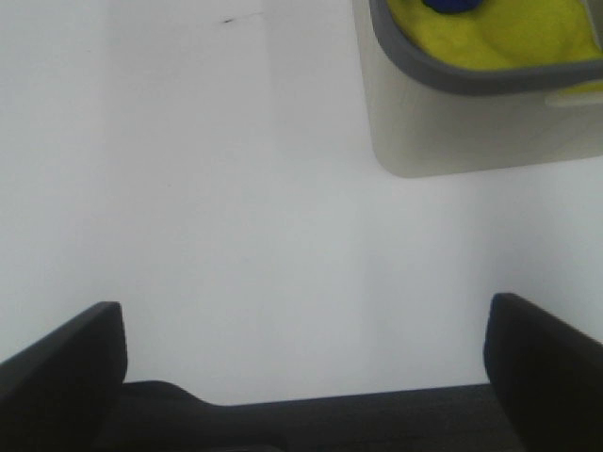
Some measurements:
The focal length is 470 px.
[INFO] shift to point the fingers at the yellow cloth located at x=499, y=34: right 16.5 cm / up 6.8 cm
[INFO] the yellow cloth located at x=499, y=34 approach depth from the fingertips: 30.1 cm
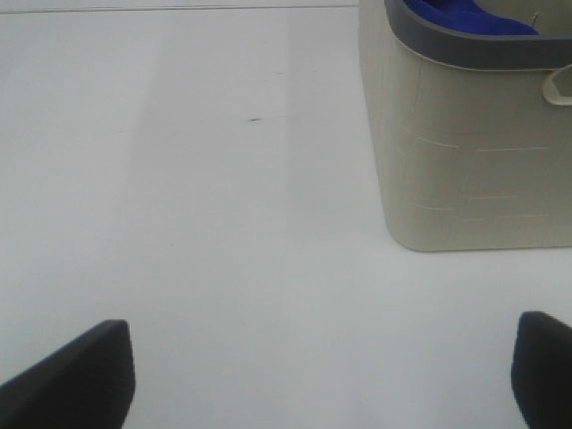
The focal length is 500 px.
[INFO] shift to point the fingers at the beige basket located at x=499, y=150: right 12.0 cm / up 0.1 cm
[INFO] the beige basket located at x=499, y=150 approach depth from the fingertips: 21.4 cm
